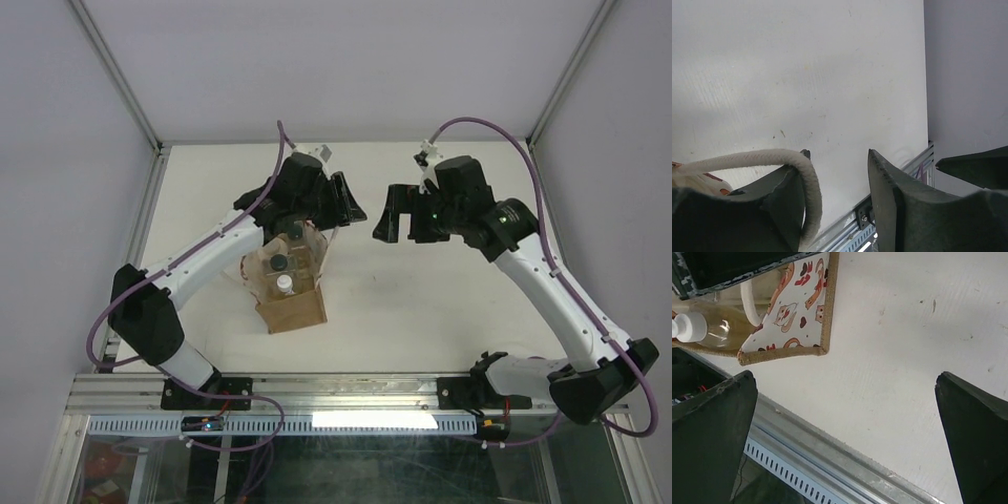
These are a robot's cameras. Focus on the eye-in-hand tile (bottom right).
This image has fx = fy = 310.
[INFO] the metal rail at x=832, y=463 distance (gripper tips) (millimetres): 361
